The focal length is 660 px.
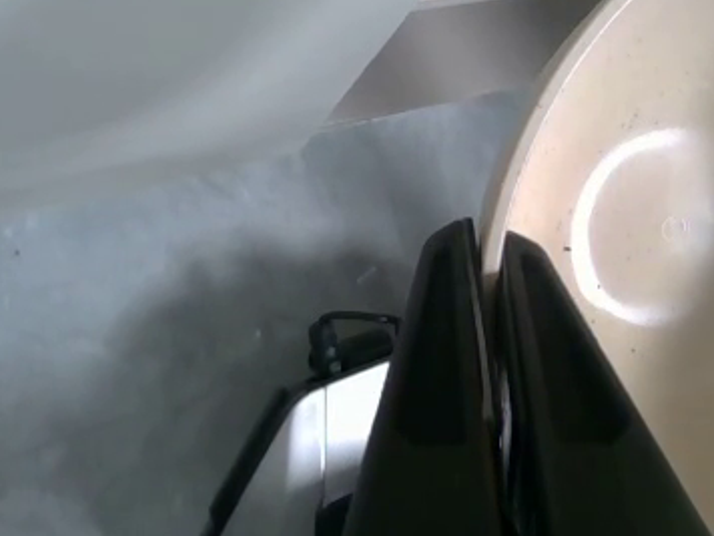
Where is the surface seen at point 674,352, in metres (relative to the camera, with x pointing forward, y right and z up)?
(0.169, 0.087, -0.023)

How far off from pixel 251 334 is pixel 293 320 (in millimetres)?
51

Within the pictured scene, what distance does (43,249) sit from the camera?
0.70m

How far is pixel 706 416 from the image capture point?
16.4 cm

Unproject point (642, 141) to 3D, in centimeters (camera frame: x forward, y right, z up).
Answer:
(15.8, 7.2, 3.2)

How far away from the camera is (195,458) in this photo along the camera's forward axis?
77.0 cm

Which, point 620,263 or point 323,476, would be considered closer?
point 620,263

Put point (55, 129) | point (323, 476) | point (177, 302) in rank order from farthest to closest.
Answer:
point (177, 302) → point (323, 476) → point (55, 129)

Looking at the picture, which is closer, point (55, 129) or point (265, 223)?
point (55, 129)

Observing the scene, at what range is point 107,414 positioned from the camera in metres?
0.74

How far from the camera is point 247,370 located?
778 millimetres

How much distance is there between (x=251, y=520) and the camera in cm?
56.2

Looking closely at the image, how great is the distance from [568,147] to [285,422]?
46.1 cm

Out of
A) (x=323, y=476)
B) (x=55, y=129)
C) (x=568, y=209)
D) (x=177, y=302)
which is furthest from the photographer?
(x=177, y=302)

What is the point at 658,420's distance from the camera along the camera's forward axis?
16.4 centimetres

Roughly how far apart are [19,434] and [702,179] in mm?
733

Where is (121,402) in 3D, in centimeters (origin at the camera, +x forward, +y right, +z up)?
(74.3, -25.5, -14.7)

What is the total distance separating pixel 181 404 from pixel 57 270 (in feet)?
0.64

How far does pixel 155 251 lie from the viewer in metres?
0.73

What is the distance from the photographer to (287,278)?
2.558 ft

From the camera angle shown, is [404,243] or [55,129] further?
[404,243]

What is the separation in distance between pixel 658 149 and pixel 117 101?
265mm

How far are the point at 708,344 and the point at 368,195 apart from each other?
2.094 ft
